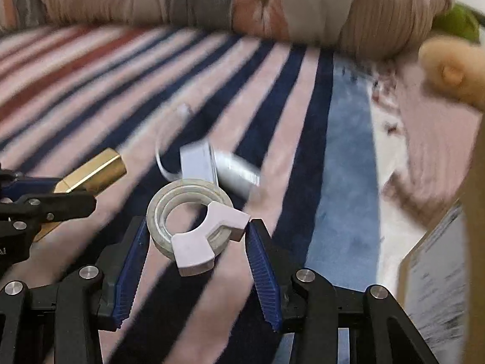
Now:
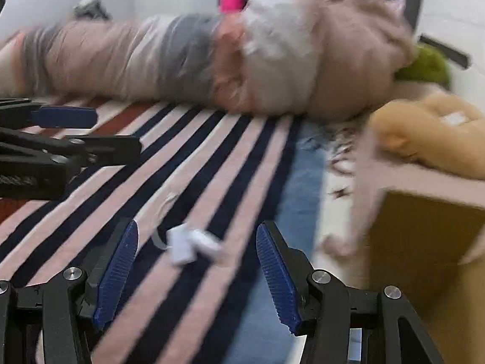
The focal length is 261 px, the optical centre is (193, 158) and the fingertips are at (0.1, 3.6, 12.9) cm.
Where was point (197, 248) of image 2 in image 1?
[225, 178]
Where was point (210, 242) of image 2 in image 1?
[241, 169]
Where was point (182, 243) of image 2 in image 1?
[202, 168]
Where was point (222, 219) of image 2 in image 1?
[254, 142]
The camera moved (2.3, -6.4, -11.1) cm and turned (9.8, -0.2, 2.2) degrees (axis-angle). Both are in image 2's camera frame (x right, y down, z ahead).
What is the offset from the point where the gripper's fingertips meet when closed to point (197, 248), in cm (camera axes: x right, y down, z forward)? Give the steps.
Match in image 1: (225, 178)
Lens distortion: small
With the camera's turn undone = (225, 178) rotated by (-9.8, 0.2, -2.2) degrees = (228, 223)
Shift in x = 228 - 197 = 31 px
Pixels from centre = 228 - 193 = 35 px
Depth = (focal length * move right - pixels from centre * move ahead) / shift = (261 * 2.3 - 35 * (-11.1)) / 31 = (600.3 - (-388.5)) / 31 = 988.8 / 31 = 31.9 cm
Right of the camera: about 0.5 cm
Down from the camera: about 11.5 cm
From the fingertips = (right, down, depth) - fingertips = (0.5, 11.5, 31.9) - (0.1, 3.6, 12.9) = (0.4, 7.9, 19.0) cm
If I closed now, would that point be between the fingertips? no
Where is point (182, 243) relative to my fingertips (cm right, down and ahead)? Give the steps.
Match in image 1: (202, 168)
Lens distortion: too large to triangulate
Depth: about 32.2 cm
Right of the camera: about -1.4 cm
Down from the camera: about 10.9 cm
From the fingertips = (right, down, depth) - fingertips = (-1.4, 10.9, 32.2) - (0.1, 3.6, 12.9) = (-1.5, 7.3, 19.3) cm
If I closed now, would that point be between the fingertips? no
